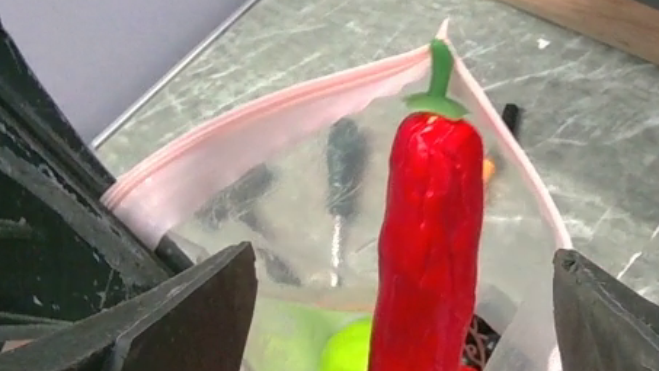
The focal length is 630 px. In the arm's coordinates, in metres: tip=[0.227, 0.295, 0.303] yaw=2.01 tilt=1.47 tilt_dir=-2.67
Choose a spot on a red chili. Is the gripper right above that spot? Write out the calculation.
Red chili: at (432, 217)
Spot straight below the gripper: (455, 330)
Error right in the image ≈ 0.001 m
Error up in the image ≈ 0.025 m
Image right, in the arm's axes = (cos(yaw), sin(yaw)) = (cos(2.01), sin(2.01)) = (-0.425, 0.905)
Image up, in the arm's axes = (-sin(yaw), cos(yaw)) = (-0.905, -0.425)
Move = error right * image right + error up * image up = 0.001 * (-0.425, 0.905) + 0.025 * (-0.905, -0.425) = (-0.023, -0.010) m
Goal = tip + move = (0.227, 0.295) + (-0.023, -0.010) = (0.204, 0.285) m
Distance to move = sqrt((-0.023)^2 + (-0.010)^2) = 0.025 m
Lined up (within 0.02 m)? 0.025 >= 0.02, so no
